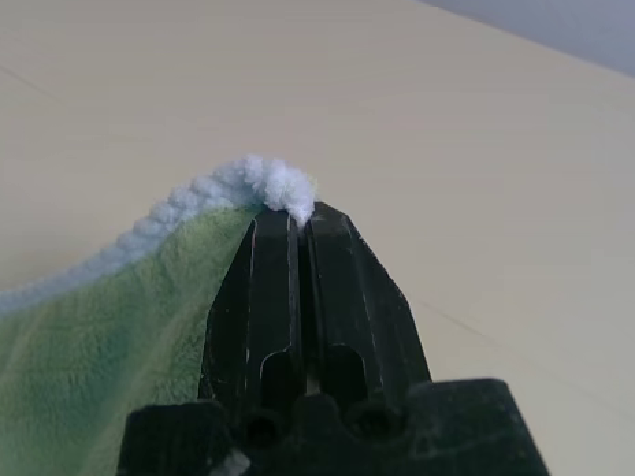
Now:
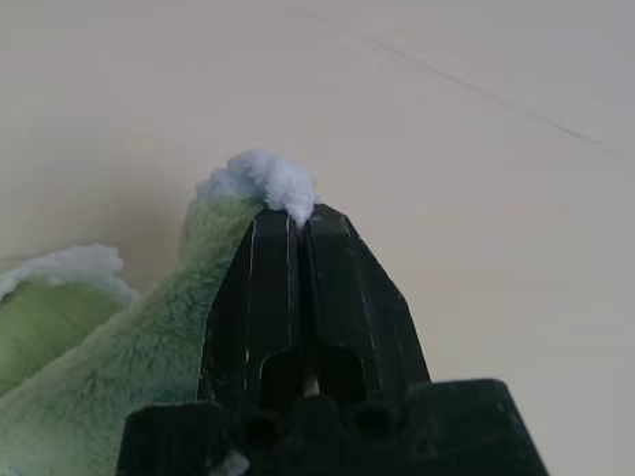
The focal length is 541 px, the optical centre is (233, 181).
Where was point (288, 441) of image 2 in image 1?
on the gripper
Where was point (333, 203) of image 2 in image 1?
hidden
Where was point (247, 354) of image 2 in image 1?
on the gripper
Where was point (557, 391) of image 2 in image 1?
out of view
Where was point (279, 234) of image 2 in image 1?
on the gripper
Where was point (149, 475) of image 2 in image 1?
on the gripper
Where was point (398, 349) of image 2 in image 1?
on the gripper
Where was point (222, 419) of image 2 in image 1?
on the gripper
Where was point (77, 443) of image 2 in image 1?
out of view
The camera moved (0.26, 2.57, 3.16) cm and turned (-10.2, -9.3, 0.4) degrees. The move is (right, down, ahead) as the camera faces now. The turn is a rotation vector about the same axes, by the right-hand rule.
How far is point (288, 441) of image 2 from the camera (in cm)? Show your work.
Same point in image 1: it moves with the camera, so can't triangulate
Depth ≈ 6.4 cm
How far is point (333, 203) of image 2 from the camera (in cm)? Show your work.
Same point in image 1: hidden, so can't triangulate
Depth ≈ 31.2 cm
